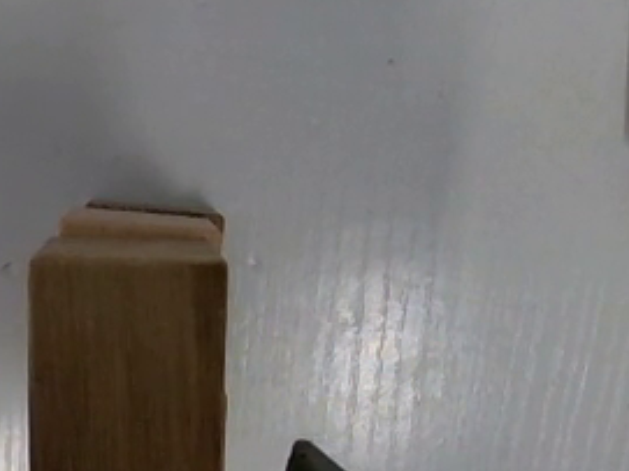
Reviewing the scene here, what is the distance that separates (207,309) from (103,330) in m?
0.02

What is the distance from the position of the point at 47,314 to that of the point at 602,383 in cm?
15.0

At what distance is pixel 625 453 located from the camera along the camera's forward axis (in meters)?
0.23

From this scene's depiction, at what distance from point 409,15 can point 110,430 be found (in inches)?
4.78

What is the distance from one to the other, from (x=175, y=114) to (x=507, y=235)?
0.266 ft

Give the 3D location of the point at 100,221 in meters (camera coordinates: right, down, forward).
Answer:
(-0.040, -0.003, 0.168)

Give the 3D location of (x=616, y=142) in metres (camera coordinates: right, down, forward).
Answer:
(0.067, -0.020, 0.224)

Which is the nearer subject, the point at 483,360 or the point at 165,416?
the point at 165,416

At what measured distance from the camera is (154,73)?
201 millimetres

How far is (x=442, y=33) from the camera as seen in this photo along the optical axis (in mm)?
213

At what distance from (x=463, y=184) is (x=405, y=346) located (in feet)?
0.13

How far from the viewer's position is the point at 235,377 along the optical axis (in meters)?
0.21

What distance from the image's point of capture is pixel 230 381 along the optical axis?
0.695ft

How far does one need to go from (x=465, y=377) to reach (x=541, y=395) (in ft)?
0.07

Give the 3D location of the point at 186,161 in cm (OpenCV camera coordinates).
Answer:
(-2.9, -1.6, 20.5)

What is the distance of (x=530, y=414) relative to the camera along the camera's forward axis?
22.8 cm

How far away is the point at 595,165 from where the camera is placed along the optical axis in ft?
0.73

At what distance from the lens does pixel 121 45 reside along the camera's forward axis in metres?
0.20

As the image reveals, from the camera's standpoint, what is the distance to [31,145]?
0.20 meters

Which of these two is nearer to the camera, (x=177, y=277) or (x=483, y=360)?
(x=177, y=277)
